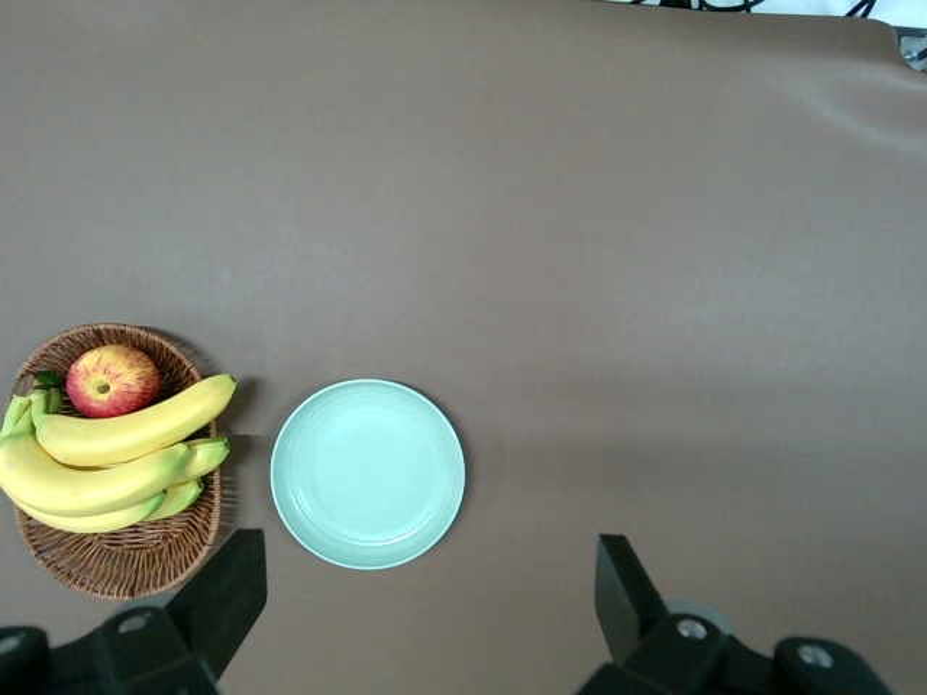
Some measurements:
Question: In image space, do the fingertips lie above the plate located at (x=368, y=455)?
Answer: no

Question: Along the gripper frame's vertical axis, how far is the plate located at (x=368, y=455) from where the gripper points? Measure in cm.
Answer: down by 8.2

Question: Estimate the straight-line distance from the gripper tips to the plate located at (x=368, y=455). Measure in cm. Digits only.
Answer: 44.0

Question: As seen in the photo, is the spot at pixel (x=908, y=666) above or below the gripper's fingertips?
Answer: below

